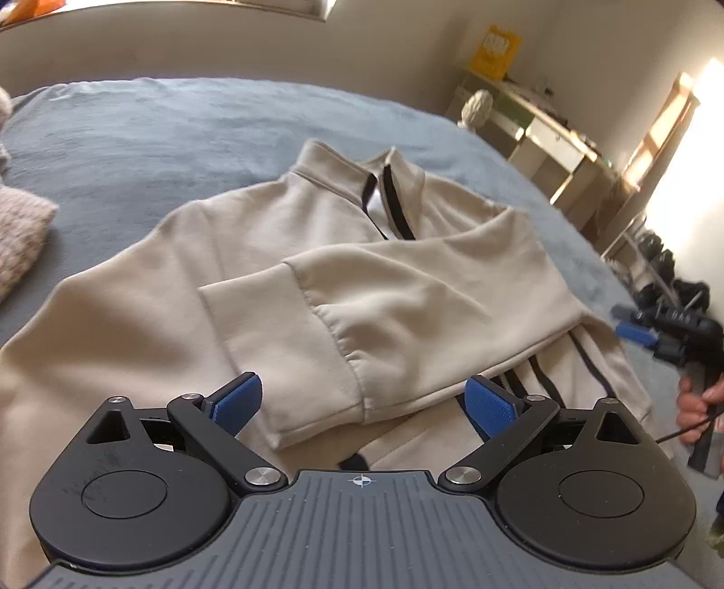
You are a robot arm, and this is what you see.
Need depth of the grey-blue bed seen at <136, 123> from the camera. Measure in centimeters. -> 33.8
Need depth of the desk seen at <543, 132> from the camera. Measure in centimeters. -> 112.9
Need depth of the surface at <236, 275> from the camera. Measure in centimeters. -> 23.1
Need depth of the surface at <356, 20> from the camera. Measure in centimeters. -> 104.3
Need depth of the surface at <491, 63> from the camera. Measure in centimeters. -> 121.6
Need depth of the surface at <430, 450> from the camera. Measure in centimeters. -> 20.9
From where the camera sits, does the surface at <518, 267> lie nearer than the beige zip sweatshirt seen at <290, 236>? -> no
Which is farther from the spot the photo was taken from, the surface at <353, 328> or the surface at <438, 337>? -> surface at <438, 337>
